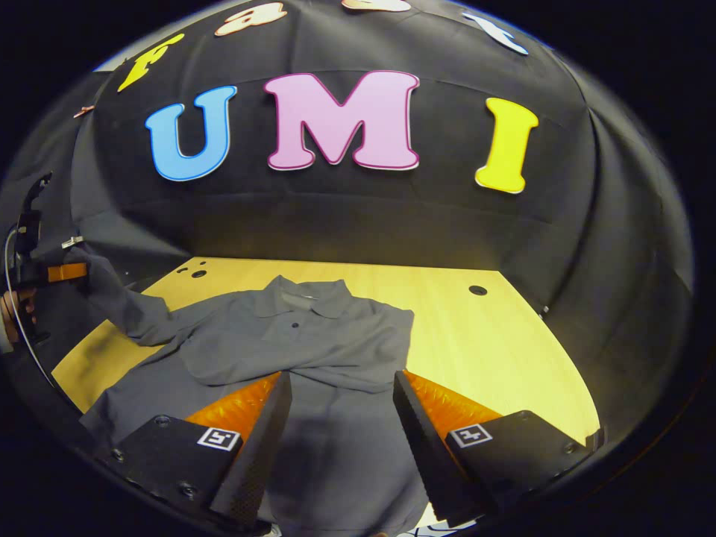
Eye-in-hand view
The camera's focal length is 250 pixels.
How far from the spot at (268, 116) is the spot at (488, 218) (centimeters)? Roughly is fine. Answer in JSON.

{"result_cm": 66}

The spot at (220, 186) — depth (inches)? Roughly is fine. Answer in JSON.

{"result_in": 22}

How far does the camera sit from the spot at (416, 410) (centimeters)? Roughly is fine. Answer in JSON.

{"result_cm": 9}

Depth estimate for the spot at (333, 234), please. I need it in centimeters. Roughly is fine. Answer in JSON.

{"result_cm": 68}

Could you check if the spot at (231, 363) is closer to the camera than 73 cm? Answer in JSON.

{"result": true}

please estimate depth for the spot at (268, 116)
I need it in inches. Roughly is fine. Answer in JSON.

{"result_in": 17}

